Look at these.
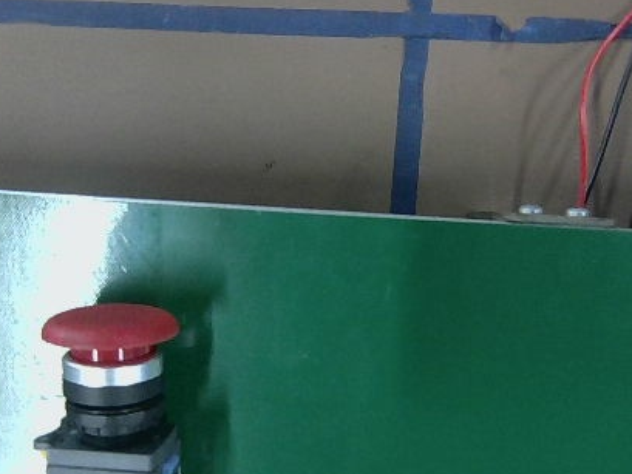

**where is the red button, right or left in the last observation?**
Left

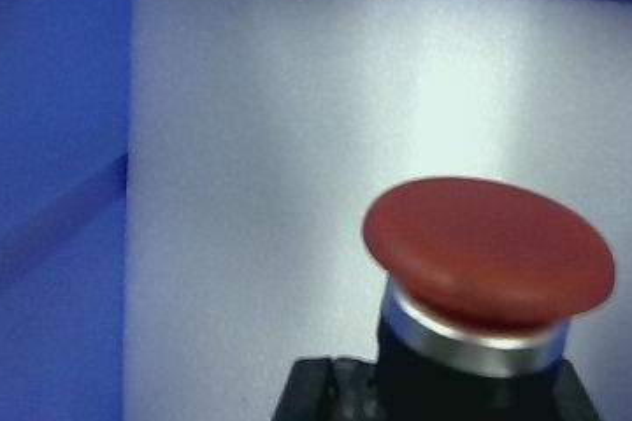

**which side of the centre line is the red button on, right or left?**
Right

